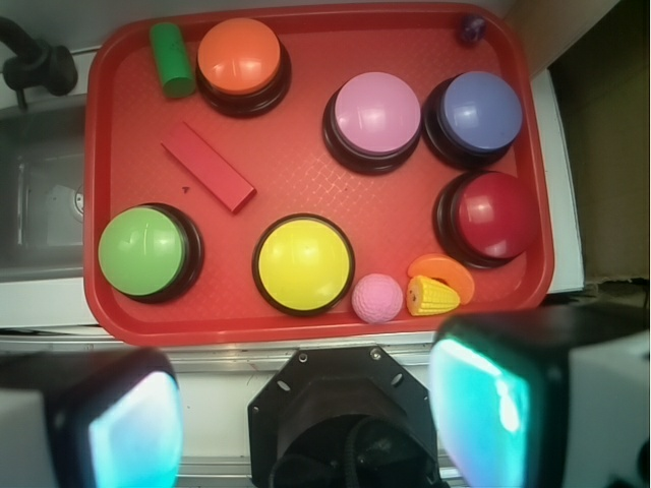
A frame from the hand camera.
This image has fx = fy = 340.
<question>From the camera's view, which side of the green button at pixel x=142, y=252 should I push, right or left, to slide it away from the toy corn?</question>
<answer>right</answer>
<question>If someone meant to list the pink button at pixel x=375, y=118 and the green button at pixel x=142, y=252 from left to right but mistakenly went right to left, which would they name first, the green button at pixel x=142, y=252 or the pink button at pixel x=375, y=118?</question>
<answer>the pink button</answer>
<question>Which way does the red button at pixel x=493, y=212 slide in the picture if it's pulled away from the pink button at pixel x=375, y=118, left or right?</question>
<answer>right</answer>
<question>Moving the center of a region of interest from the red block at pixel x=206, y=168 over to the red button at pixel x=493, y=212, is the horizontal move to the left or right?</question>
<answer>right</answer>
